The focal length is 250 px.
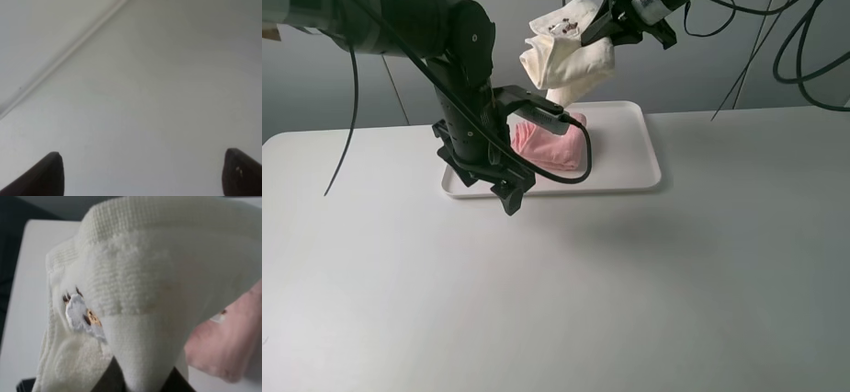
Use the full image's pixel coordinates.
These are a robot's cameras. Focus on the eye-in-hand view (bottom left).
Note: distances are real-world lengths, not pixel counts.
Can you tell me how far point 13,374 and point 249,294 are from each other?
54.9cm

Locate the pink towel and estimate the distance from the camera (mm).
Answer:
(227,347), 326 mm

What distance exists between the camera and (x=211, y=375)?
33.4cm

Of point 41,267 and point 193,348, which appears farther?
point 41,267

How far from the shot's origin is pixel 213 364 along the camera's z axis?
1.096 ft

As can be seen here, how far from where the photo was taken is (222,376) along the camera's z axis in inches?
12.65

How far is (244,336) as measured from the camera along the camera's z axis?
31.4cm

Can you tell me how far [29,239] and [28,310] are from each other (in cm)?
17.6

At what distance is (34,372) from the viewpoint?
54.8cm

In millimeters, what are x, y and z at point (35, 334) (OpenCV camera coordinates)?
(-217, 89, 562)

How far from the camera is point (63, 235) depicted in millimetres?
538

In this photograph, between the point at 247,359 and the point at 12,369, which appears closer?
the point at 247,359

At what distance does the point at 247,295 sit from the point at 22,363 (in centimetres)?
50.5

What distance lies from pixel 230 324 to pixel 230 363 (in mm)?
49

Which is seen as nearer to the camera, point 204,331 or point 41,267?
point 204,331

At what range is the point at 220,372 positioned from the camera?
0.324m

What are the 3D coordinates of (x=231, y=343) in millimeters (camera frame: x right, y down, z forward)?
(128, 62, 323)

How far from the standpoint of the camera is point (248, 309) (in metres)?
0.317

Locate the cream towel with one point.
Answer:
[139, 290]
